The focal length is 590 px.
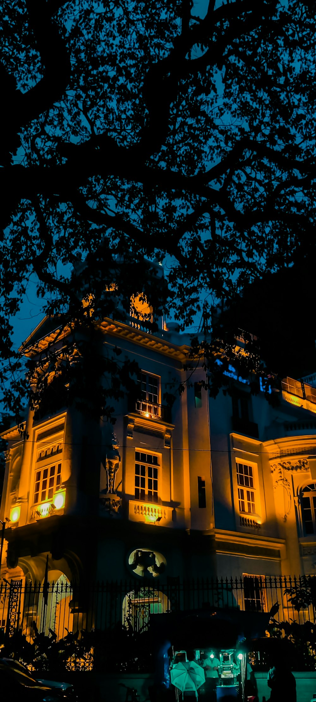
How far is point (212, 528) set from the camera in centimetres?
2219

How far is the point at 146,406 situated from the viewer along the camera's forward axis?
23734mm

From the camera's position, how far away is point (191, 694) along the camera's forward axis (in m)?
10.8

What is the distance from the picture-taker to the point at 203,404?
81.2 feet

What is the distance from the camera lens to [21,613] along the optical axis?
22.3 metres

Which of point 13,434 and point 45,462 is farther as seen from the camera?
point 13,434

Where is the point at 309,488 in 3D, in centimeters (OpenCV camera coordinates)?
(630, 575, 2448)

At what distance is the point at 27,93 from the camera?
8742 mm

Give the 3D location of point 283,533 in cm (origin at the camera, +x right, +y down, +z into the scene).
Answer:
(527, 764, 2459)

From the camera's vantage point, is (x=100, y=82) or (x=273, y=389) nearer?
(x=100, y=82)

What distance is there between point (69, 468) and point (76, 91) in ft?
41.2

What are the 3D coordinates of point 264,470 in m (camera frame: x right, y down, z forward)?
(4.62, 5.20, 25.55)

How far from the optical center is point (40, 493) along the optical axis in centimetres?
2270

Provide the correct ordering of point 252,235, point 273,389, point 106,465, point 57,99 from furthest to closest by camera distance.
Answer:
point 273,389 → point 106,465 → point 252,235 → point 57,99

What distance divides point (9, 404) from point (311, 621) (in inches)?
619

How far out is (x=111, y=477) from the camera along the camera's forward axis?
20.7 meters

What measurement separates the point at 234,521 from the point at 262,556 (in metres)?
2.02

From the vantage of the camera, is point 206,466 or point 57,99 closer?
point 57,99

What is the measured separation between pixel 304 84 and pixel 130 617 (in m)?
16.3

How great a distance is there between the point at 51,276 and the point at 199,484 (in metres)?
14.0

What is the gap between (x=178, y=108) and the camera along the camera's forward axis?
12.5 m

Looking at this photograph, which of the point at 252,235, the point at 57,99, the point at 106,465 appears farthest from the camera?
the point at 106,465

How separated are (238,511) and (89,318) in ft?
46.5
